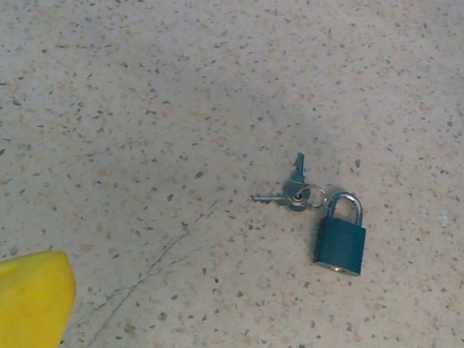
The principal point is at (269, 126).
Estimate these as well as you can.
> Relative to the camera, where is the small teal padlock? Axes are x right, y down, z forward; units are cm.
(3.7, 5.9, 21.0)
